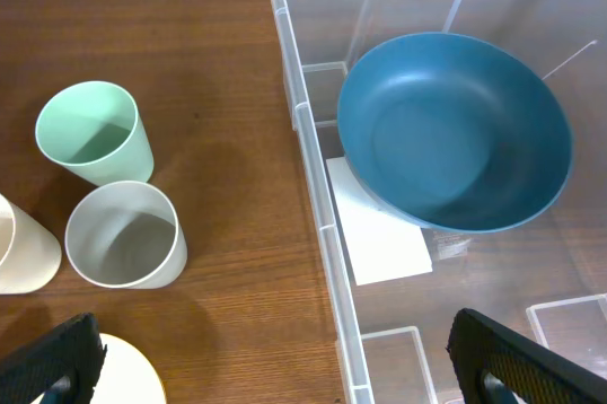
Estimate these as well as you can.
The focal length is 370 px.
[INFO] axial distance tip to the container located at x=561, y=258 (cm): 21
[INFO] lateral correction for the container located at x=561, y=258 (cm; use signs: + is left): -26
